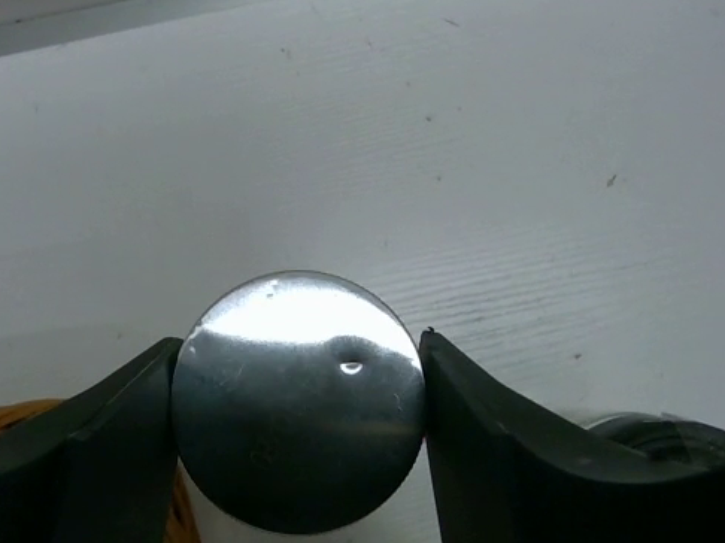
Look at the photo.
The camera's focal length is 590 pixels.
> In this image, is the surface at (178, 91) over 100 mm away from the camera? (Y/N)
Y
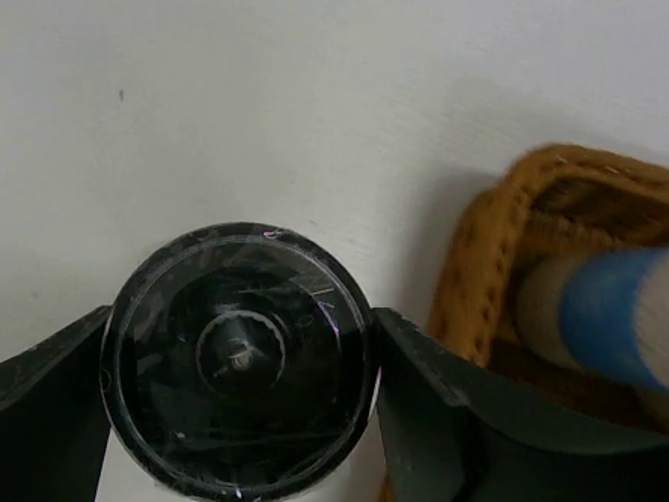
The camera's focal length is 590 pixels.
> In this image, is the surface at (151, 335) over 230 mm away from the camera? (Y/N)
N
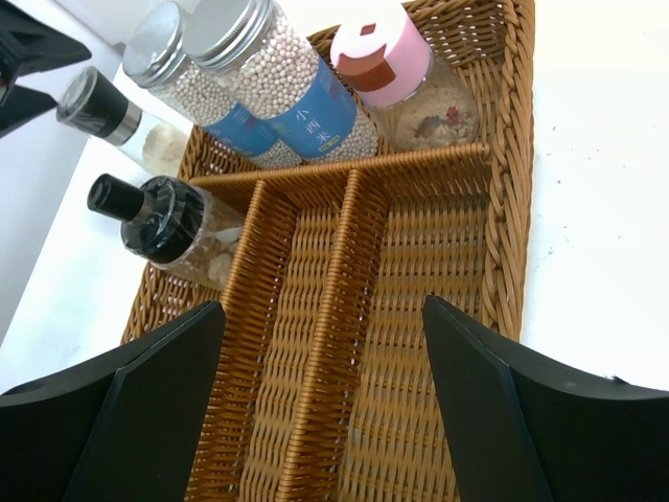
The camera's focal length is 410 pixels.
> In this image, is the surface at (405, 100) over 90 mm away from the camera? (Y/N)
Y
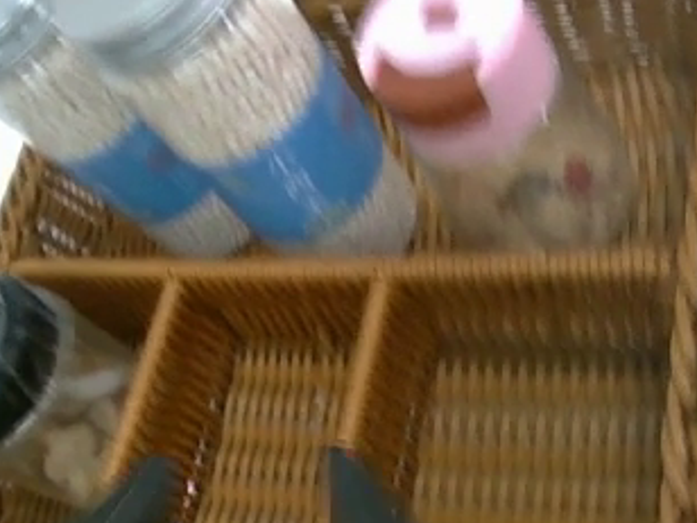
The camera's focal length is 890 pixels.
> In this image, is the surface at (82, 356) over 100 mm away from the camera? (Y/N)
Y
